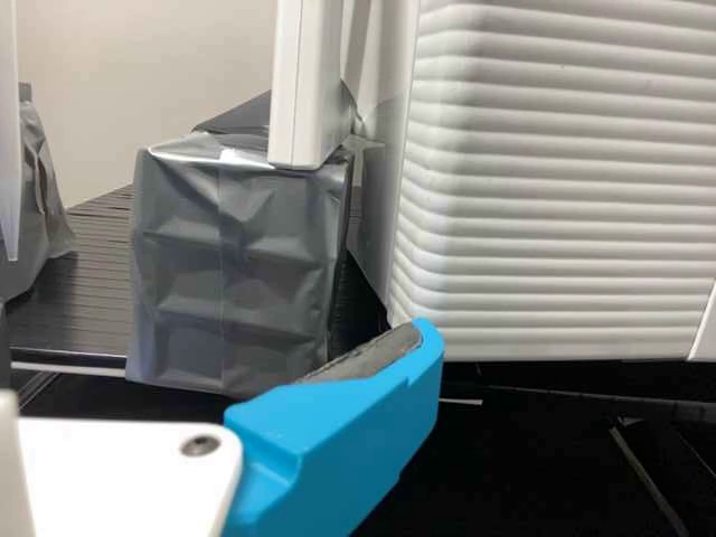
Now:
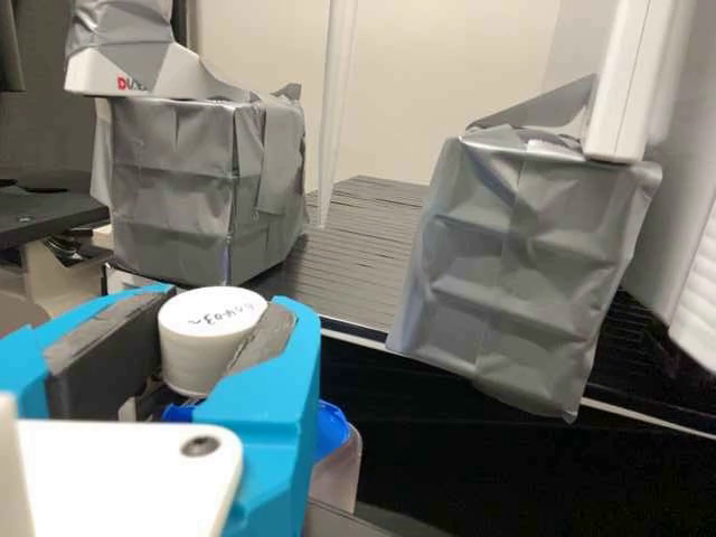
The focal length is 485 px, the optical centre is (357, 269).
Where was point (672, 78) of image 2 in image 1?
[376, 77]
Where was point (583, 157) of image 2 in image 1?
[272, 165]
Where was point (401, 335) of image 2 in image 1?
[139, 362]
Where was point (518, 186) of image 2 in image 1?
[219, 196]
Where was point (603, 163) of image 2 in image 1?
[291, 171]
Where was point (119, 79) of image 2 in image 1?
out of view
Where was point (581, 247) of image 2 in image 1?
[291, 252]
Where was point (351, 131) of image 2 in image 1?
[144, 124]
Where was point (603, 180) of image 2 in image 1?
[297, 186]
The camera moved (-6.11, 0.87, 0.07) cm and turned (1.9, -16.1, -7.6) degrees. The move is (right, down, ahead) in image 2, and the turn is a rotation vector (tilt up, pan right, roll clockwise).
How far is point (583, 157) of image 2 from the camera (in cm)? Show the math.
Match in image 1: (272, 165)
Lens distortion: small
With the camera's turn undone = (272, 165) rotated by (-1.9, 16.1, 7.6) degrees = (422, 181)
Parallax in x = 422 − 583 = -161 px
Pixels from centre = 422 − 357 = 65 px
Depth = (focal length × move right − pixels from centre × move ahead) ÷ parallax = (485 × (-6.11) − 65 × 0.07) ÷ (-161) = (-2963.35 − 4.55) ÷ (-161) = -2967.9 ÷ (-161) = 18.4 cm
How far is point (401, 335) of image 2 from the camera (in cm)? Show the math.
Match in image 1: (139, 362)
Lens distortion: small
With the camera's turn undone = (139, 362) rotated by (-1.9, 16.1, 7.6) degrees = (277, 352)
Parallax in x = 277 − 401 = -124 px
Pixels from centre = 277 − 357 = -80 px
Depth = (focal length × move right − pixels from centre × move ahead) ÷ parallax = (485 × (-6.11) − (-80) × 0.07) ÷ (-124) = (-2963.35 − (-5.6)) ÷ (-124) = -2957.75 ÷ (-124) = 23.9 cm
